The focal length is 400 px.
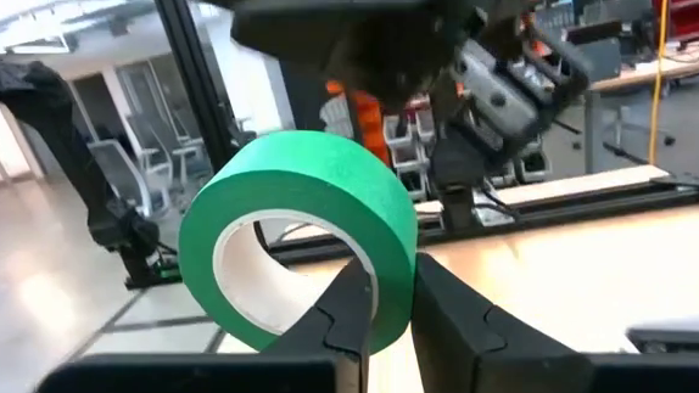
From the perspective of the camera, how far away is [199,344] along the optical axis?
6.638 feet

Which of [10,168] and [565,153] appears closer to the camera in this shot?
[565,153]

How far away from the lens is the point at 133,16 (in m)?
4.313

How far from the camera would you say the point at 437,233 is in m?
0.667

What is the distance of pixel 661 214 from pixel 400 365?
47.5 cm

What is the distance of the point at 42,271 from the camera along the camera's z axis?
3.564 m

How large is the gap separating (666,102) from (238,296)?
5.007 meters

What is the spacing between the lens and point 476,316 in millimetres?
69

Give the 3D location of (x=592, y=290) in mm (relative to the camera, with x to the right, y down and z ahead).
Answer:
(294, 114, 473)

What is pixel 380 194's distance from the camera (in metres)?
0.096

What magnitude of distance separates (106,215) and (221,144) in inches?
9.99

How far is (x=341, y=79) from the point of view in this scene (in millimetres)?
148

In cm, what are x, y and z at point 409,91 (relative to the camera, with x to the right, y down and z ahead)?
(2.5, -4.4, 16.7)

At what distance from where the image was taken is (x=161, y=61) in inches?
172.48

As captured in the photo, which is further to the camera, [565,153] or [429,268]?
[565,153]

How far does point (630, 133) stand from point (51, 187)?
19.276 ft

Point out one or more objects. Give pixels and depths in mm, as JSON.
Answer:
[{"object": "roll", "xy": [305, 234], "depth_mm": 790}]
